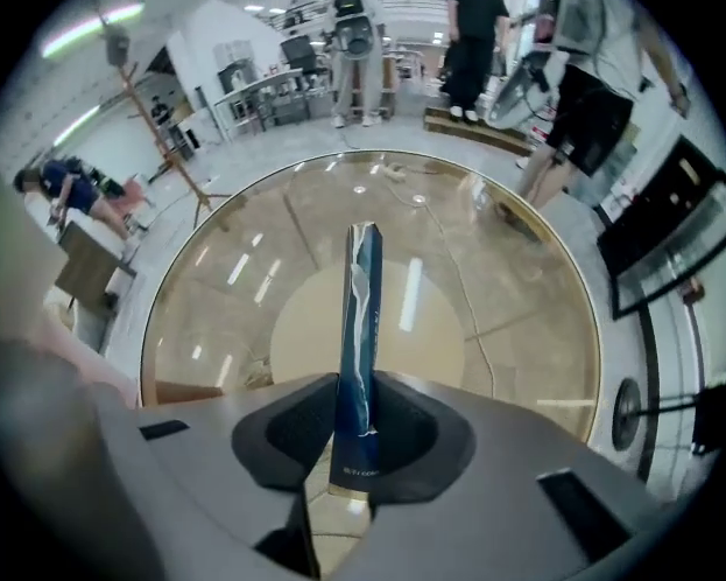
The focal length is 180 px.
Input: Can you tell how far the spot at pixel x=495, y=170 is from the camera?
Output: Seen from the camera, the spot at pixel x=495, y=170 lies at a depth of 3.3 ft.
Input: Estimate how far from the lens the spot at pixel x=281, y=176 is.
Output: Judging by eye, the spot at pixel x=281, y=176 is 0.9 ft from the camera.
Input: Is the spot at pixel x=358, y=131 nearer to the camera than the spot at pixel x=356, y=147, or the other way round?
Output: Comparing the spot at pixel x=356, y=147 with the spot at pixel x=358, y=131, the nearer to the camera is the spot at pixel x=356, y=147.
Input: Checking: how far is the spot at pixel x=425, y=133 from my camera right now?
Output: The picture puts the spot at pixel x=425, y=133 at a depth of 4.4 ft.
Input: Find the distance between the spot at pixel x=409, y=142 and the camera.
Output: From the lens, the spot at pixel x=409, y=142 is about 4.1 ft away.
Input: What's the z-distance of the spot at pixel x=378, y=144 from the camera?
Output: The depth of the spot at pixel x=378, y=144 is 4.1 ft.
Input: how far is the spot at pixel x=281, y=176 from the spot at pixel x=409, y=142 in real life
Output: The spot at pixel x=409, y=142 and the spot at pixel x=281, y=176 sit about 5.1 ft from each other.
